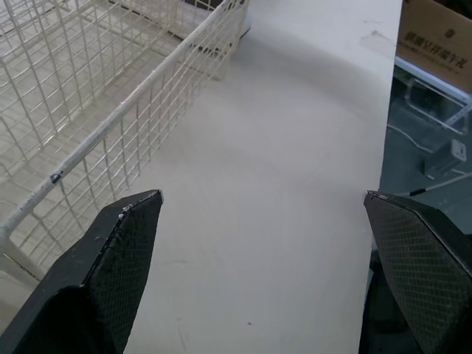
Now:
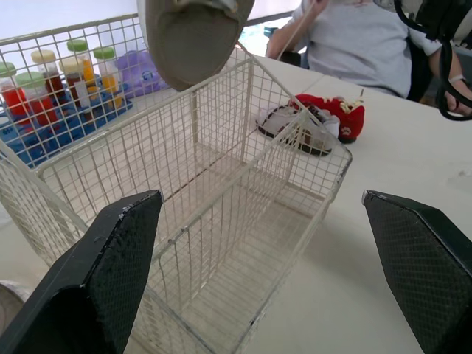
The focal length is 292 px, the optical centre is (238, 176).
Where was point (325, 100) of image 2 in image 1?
out of view
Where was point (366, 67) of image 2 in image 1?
out of view
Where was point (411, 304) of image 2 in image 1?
on the gripper
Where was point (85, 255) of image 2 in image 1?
on the gripper
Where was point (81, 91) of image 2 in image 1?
out of view
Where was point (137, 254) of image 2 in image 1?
on the gripper
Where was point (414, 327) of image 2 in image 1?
on the gripper
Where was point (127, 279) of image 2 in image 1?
on the gripper
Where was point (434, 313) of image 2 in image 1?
on the gripper
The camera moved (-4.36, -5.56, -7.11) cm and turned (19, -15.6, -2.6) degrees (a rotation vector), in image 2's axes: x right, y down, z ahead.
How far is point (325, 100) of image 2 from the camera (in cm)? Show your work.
In image 1: out of view, so can't triangulate
Depth by eye ≈ 54.1 cm
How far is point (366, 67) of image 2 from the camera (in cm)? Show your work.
In image 1: out of view, so can't triangulate
Depth by eye ≈ 110.2 cm
